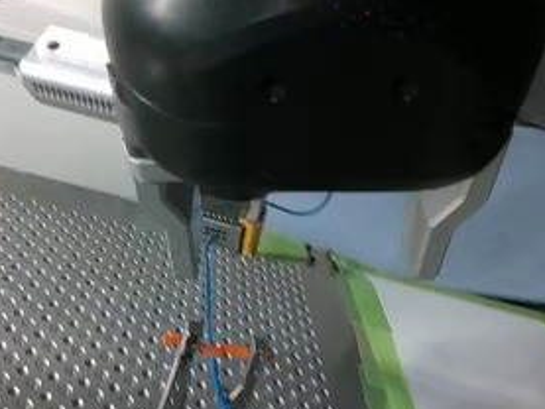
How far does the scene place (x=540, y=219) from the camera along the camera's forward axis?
0.911 meters

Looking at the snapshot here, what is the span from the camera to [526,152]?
42.27 inches

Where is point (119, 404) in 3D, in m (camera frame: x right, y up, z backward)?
(-0.101, -0.131, -0.386)

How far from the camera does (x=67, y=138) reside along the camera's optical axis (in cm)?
109.9

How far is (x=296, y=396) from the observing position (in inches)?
17.79

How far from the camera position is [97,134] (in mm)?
1099

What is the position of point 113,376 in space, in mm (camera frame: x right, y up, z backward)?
(-110, -119, -407)

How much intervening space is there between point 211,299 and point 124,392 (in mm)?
151

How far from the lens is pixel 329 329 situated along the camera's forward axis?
555 mm

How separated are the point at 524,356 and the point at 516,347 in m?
0.014

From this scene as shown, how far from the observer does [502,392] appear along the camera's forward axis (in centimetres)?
56.9

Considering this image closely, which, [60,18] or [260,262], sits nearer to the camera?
[260,262]

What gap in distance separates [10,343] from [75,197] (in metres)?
0.252

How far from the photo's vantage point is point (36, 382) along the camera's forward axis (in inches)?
15.04

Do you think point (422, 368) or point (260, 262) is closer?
point (422, 368)

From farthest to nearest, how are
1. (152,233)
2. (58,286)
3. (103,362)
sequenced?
(152,233) > (58,286) > (103,362)

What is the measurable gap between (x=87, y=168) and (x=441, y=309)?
2.374 ft
